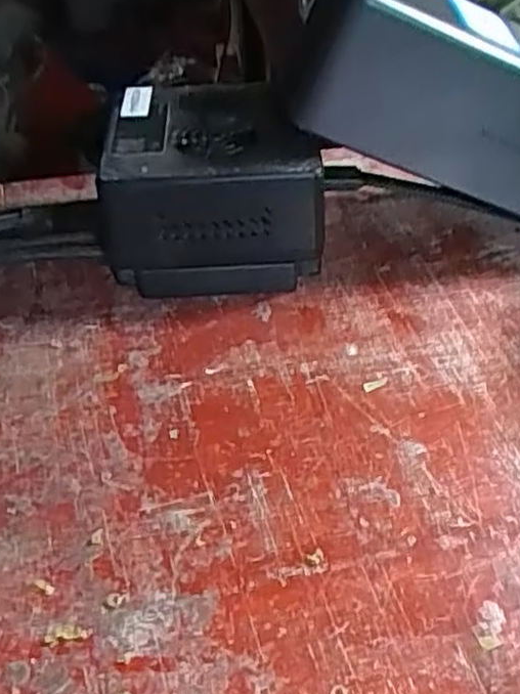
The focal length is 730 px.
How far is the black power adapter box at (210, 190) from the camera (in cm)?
27.8
